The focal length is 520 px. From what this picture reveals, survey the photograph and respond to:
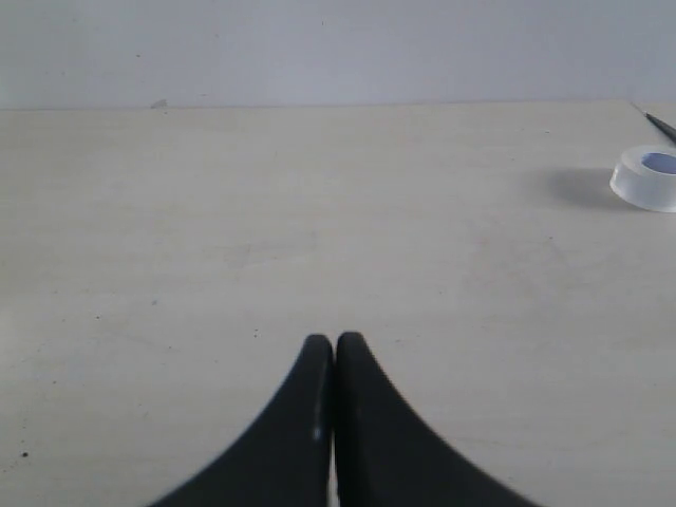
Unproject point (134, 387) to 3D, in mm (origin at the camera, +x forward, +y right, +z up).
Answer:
(312, -120, -93)

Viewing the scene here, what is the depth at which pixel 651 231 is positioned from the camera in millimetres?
433

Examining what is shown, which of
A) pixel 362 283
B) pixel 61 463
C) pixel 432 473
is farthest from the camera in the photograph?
pixel 362 283

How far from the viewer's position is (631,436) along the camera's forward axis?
0.279 m

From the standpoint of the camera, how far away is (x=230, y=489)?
6.2 centimetres

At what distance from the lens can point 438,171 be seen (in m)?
0.524

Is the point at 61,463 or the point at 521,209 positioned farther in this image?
the point at 521,209

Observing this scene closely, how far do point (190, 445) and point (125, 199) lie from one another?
28.3 centimetres

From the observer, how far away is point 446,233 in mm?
435

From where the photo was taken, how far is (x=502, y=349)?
330mm

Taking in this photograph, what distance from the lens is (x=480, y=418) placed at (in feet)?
0.951

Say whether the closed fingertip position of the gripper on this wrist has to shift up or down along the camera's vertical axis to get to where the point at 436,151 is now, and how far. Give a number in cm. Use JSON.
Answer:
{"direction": "up", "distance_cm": 11.7}

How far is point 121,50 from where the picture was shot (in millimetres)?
628

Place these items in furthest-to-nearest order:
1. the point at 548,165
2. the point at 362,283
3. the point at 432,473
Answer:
the point at 548,165 → the point at 362,283 → the point at 432,473

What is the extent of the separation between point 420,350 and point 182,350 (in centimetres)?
15.2

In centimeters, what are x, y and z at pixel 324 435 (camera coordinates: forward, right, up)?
(8.0, -0.2, -3.1)

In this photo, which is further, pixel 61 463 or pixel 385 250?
pixel 385 250

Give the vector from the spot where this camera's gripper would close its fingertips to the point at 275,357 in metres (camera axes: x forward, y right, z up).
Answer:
(0.208, -0.038, -0.048)

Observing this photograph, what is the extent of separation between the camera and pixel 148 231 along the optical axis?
0.446m

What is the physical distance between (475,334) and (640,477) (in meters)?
0.115

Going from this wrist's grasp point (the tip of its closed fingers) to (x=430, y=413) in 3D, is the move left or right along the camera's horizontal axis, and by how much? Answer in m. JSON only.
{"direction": "right", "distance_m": 0.053}

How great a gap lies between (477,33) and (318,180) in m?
0.276

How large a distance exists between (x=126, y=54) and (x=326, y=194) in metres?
0.333

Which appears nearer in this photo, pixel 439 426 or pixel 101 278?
pixel 439 426

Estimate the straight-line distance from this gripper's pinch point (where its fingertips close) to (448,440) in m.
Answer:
0.188

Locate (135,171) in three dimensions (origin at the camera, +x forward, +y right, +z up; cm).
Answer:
(53.6, -20.6, 6.1)
